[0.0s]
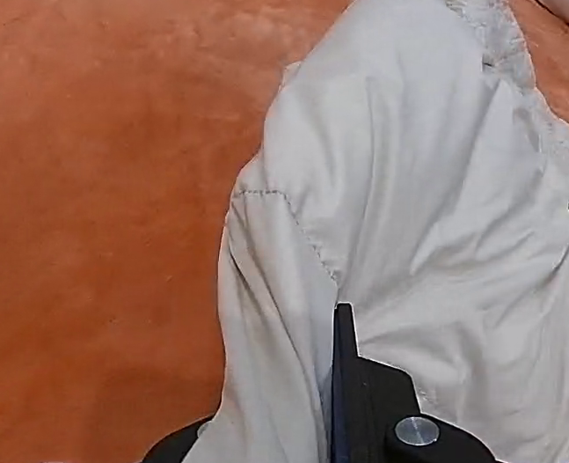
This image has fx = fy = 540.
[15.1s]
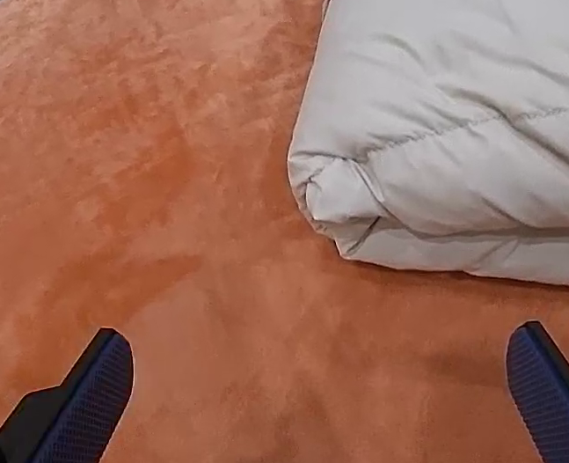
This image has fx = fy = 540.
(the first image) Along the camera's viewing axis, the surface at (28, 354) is 0.173 meters out.
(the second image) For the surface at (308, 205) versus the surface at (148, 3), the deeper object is the surface at (148, 3).
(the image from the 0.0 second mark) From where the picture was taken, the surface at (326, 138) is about 0.141 meters away.
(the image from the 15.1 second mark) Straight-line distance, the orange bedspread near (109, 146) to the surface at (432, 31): 0.197 meters.
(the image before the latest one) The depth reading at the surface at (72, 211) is 0.212 meters.
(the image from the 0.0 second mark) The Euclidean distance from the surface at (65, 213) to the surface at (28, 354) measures 0.063 meters.
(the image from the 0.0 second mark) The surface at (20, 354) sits 0.172 meters from the camera.
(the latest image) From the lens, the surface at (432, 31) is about 0.179 meters away.
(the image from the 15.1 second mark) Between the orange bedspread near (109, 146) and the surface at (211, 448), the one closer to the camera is the surface at (211, 448).
